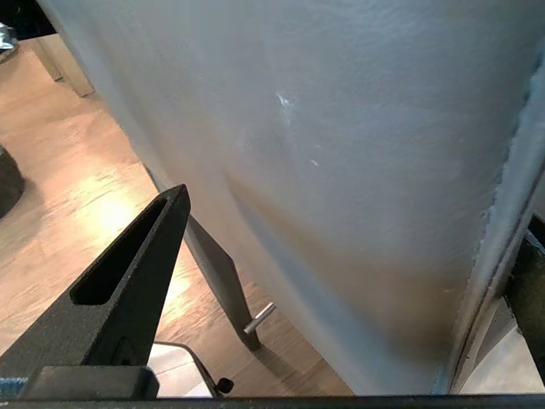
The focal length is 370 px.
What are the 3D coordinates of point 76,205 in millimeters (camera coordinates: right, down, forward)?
(-627, 5, 1217)

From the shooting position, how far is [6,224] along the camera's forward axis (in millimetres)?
1228

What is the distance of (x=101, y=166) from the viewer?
134.1cm

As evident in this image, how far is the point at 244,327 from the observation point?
0.704 metres

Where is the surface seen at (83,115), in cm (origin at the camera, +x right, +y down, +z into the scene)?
(-80.7, -38.3, 162.5)

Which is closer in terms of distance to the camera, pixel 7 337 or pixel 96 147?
pixel 7 337

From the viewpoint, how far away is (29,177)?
1383 millimetres

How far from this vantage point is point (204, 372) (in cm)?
56.8

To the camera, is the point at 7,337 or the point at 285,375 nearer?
the point at 285,375

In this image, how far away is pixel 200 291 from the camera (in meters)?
0.894

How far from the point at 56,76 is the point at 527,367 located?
220.9cm

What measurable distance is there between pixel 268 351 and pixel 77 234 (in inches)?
27.79

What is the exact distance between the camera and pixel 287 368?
2.390 ft

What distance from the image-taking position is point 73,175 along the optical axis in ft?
4.386

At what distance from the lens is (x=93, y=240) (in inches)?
42.96

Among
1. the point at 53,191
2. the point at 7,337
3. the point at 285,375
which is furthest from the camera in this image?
the point at 53,191

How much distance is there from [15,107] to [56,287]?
125.4cm

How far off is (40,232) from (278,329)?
835 mm

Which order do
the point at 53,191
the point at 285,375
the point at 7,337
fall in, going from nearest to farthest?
the point at 285,375 → the point at 7,337 → the point at 53,191

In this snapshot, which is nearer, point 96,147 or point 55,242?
point 55,242

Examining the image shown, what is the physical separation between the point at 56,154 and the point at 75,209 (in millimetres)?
383

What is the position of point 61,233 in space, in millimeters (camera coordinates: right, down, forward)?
(-630, 88, 1136)

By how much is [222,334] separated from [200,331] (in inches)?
2.03
